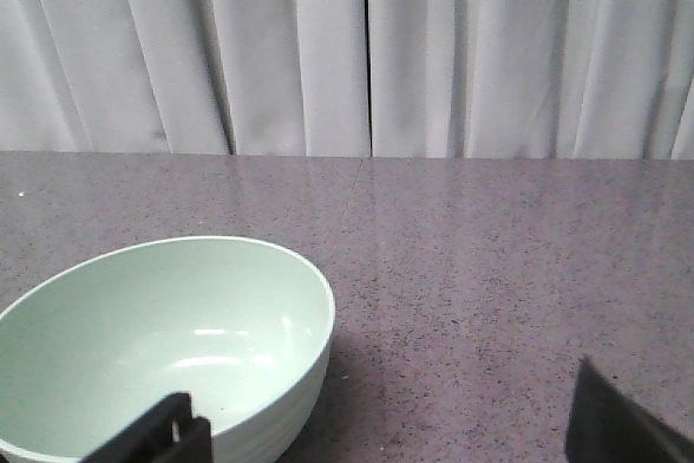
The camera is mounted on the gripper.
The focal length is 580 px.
how far till the fingertips are even with the bowl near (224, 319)
I need it in cm. Number only.
29.3
Is it a move to the right to line the TCP up with the bowl? Return a boolean.
false
